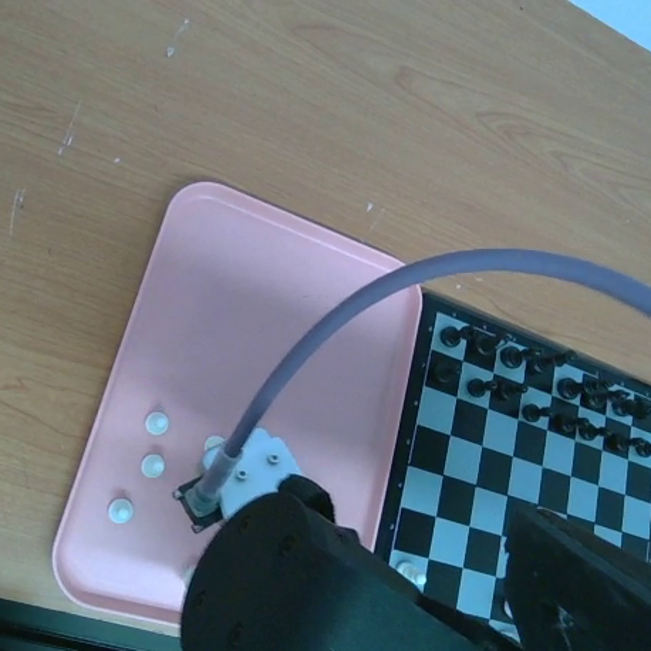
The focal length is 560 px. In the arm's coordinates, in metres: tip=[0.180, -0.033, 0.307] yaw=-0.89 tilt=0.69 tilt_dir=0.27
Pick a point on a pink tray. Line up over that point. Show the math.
Pink tray: pixel (243, 273)
Spot straight below the gripper: (112, 476)
Offset right in the image ≈ 0.092 m
Offset up in the image ≈ 0.149 m
Image right, in the arm's axes = (cos(yaw), sin(yaw)) = (cos(-0.89), sin(-0.89)) = (0.629, -0.777)
Image up, in the arm's axes = (-sin(yaw), cos(yaw)) = (0.777, 0.629)
Move = offset right × image right + offset up × image up = 0.092 × (0.629, -0.777) + 0.149 × (0.777, 0.629) = (0.174, 0.022) m
Target = tip + move = (0.180, -0.033) + (0.174, 0.022) = (0.354, -0.011) m
Length of the move = √(0.174² + 0.022²) = 0.175 m
Lined up already (within 0.02 m)? 0.175 ≥ 0.02, so no
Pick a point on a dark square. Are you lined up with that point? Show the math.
Dark square: pixel (414, 525)
Spot straight below the gripper: (112, 476)
Offset right in the image ≈ 0.223 m
Offset up in the image ≈ -0.039 m
Image right, in the arm's axes = (cos(yaw), sin(yaw)) = (cos(-0.89), sin(-0.89)) = (0.629, -0.777)
Image up, in the arm's axes = (-sin(yaw), cos(yaw)) = (0.777, 0.629)
Move = offset right × image right + offset up × image up = 0.223 × (0.629, -0.777) + (-0.039) × (0.777, 0.629) = (0.110, -0.198) m
Target = tip + move = (0.180, -0.033) + (0.110, -0.198) = (0.290, -0.231) m
Length of the move = √(0.110² + (-0.198)²) = 0.227 m
Lined up (within 0.02 m)? 0.227 ≥ 0.02, so no
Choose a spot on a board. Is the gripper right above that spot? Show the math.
Board: pixel (474, 462)
Spot straight below the gripper: (112, 476)
Offset right in the image ≈ 0.282 m
Offset up in the image ≈ 0.007 m
Image right, in the arm's axes = (cos(yaw), sin(yaw)) = (cos(-0.89), sin(-0.89)) = (0.629, -0.777)
Image up, in the arm's axes = (-sin(yaw), cos(yaw)) = (0.777, 0.629)
Move = offset right × image right + offset up × image up = 0.282 × (0.629, -0.777) + 0.007 × (0.777, 0.629) = (0.183, -0.215) m
Target = tip + move = (0.180, -0.033) + (0.183, -0.215) = (0.363, -0.248) m
Length of the move = √(0.183² + (-0.215)²) = 0.282 m
Lined up (within 0.02 m)? 0.282 ≥ 0.02, so no
